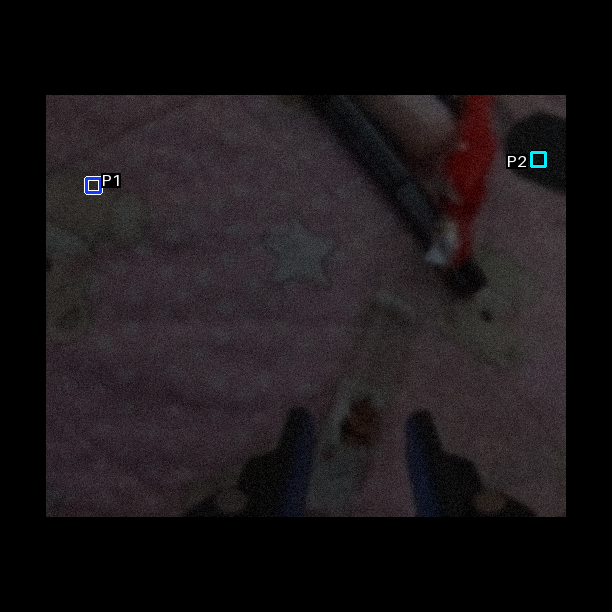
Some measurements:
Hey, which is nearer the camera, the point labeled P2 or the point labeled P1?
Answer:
Should be the point labeled P2.
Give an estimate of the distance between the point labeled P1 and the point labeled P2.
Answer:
Somewhere around 0.135 metres.
